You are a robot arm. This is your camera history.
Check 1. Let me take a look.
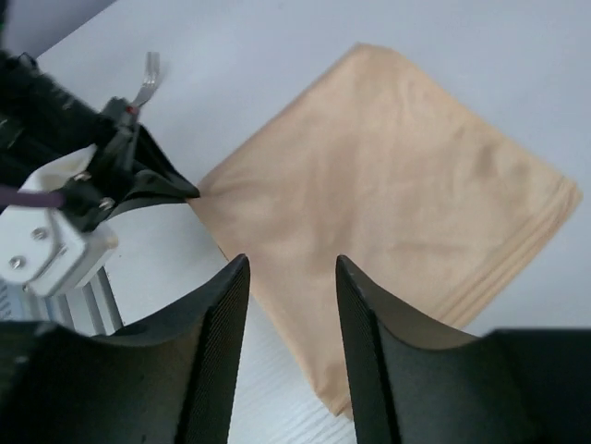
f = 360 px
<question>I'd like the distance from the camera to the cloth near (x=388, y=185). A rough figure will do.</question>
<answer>About 32 cm.</answer>
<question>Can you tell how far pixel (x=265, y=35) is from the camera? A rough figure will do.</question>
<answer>About 46 cm.</answer>
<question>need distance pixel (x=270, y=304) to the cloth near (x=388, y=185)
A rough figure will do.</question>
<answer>About 15 cm.</answer>
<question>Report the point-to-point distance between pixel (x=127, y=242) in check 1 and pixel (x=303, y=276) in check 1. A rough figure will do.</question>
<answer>About 20 cm.</answer>
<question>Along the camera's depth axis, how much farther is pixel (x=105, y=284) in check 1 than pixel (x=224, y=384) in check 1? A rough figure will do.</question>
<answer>About 27 cm.</answer>
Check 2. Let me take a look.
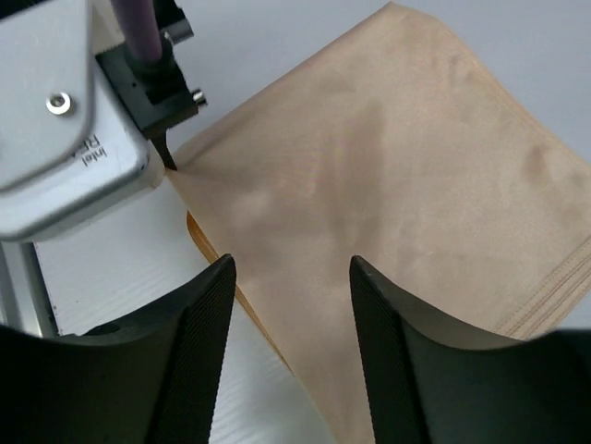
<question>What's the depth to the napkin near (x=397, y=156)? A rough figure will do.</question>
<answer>About 26 cm.</answer>
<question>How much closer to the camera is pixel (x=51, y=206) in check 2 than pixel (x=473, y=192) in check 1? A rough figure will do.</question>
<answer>21 cm.</answer>
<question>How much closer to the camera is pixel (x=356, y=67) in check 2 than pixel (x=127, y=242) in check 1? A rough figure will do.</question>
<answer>7 cm.</answer>
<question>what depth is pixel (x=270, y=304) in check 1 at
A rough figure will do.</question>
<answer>About 31 cm.</answer>
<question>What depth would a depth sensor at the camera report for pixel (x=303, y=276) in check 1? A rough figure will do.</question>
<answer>About 31 cm.</answer>
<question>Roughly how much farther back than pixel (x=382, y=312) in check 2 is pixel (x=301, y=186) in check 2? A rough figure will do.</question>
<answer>About 16 cm.</answer>
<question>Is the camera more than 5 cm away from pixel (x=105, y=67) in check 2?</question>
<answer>Yes.</answer>
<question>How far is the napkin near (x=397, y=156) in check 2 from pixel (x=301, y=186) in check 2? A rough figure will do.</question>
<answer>About 7 cm.</answer>
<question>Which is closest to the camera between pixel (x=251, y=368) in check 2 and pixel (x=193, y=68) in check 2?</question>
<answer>Pixel (x=251, y=368) in check 2.</answer>
